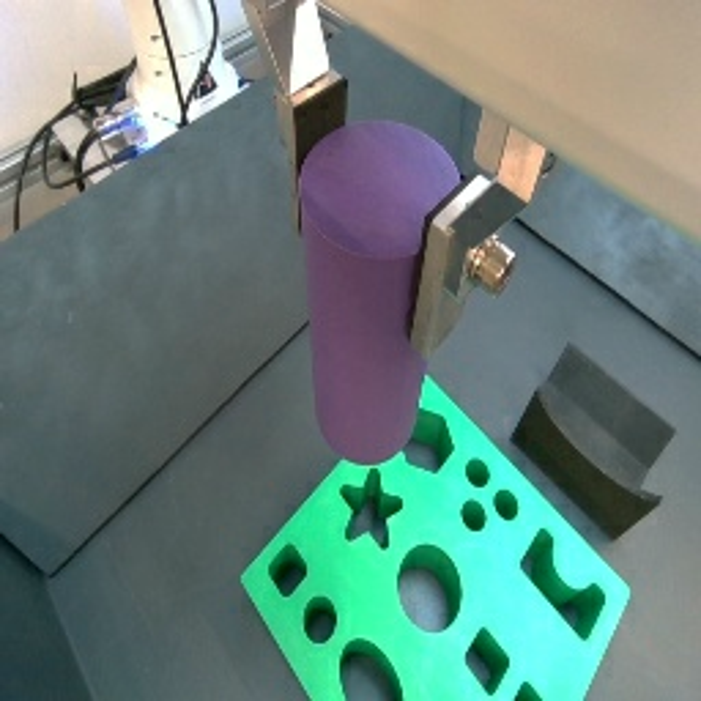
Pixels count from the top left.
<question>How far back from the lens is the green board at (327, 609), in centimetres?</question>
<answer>I'd estimate 36.9 cm.</answer>
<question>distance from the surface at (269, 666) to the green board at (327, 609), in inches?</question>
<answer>It comes to 2.5 in.</answer>
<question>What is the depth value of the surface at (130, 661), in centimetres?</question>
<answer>The depth is 36.9 cm.</answer>
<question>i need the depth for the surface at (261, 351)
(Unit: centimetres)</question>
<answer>The depth is 50.4 cm.</answer>
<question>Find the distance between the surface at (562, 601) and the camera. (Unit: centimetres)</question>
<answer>Looks like 37.5 cm.</answer>
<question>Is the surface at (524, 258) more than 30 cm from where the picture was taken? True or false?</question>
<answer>True</answer>
